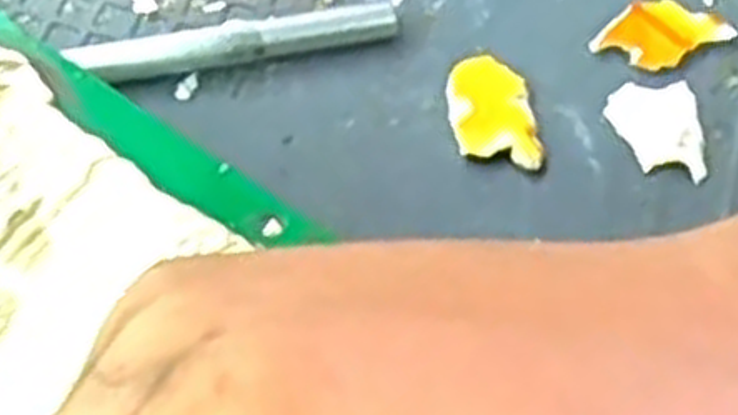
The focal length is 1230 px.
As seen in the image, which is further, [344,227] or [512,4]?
[512,4]

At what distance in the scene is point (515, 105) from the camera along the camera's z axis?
0.232 metres

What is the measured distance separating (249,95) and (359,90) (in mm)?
21

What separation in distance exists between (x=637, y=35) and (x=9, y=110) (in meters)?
0.125

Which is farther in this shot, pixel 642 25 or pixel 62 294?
pixel 642 25

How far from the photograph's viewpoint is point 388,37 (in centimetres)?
23.8

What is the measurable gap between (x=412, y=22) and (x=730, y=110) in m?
0.063

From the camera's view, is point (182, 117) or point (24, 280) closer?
point (24, 280)

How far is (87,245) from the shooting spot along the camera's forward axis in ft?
0.546

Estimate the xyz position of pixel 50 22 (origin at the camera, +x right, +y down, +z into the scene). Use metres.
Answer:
(-0.063, -0.037, 0.237)

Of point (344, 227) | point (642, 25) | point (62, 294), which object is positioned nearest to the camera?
point (62, 294)

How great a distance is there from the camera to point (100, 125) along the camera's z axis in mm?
178

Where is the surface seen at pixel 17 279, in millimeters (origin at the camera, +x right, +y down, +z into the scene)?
(-47, 10, 163)

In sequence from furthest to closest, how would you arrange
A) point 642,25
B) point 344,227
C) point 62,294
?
point 642,25 > point 344,227 > point 62,294

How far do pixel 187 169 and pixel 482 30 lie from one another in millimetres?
88

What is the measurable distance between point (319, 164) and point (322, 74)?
0.021m

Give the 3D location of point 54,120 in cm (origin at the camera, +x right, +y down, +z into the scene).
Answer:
(-4.6, -1.3, 17.6)

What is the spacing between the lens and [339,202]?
0.221 meters

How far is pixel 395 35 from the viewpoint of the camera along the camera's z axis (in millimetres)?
239

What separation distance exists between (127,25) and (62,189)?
0.251 feet

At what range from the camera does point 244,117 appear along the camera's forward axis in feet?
0.754

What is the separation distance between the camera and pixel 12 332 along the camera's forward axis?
158mm

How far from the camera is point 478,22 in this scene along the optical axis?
245 mm
